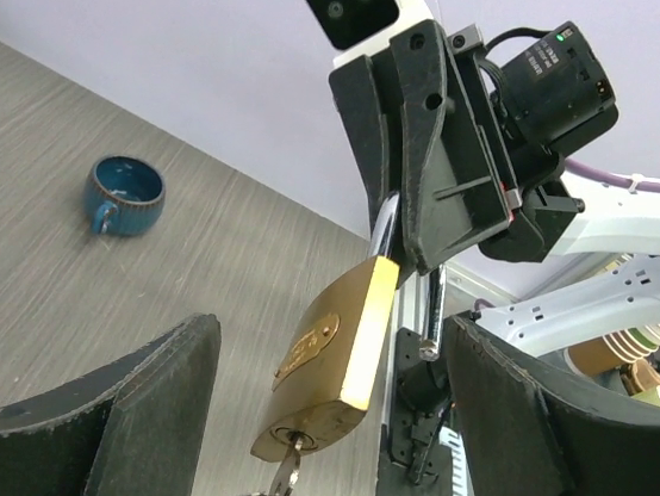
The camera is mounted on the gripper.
Are my fingertips within 40 inches of the blue cup? True or false?
True.
